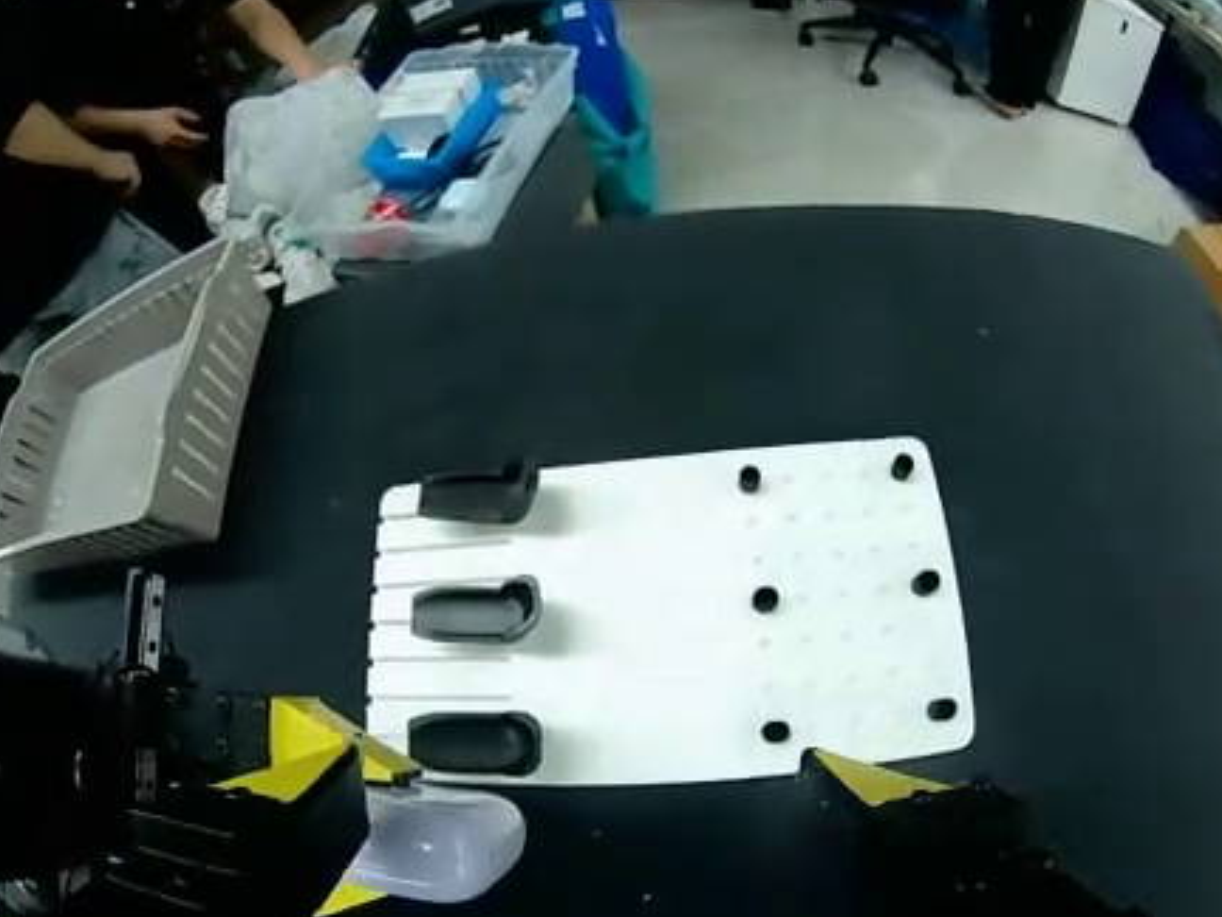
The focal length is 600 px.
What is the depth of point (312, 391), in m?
0.383
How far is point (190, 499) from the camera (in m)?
0.330
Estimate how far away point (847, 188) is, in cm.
131.4
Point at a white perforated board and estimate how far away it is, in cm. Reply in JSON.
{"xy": [654, 677], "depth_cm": 26.6}
